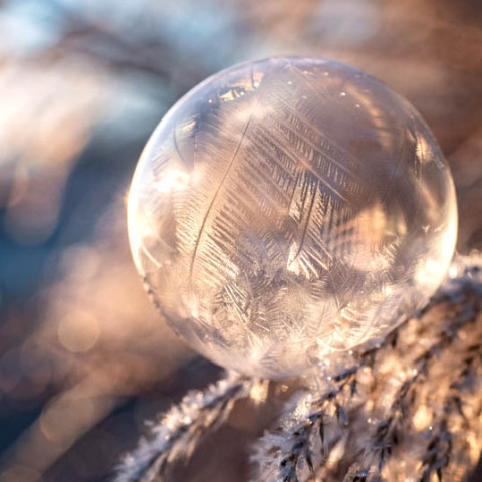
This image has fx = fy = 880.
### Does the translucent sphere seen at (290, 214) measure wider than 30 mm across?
Yes.

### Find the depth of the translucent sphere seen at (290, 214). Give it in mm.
114 mm.

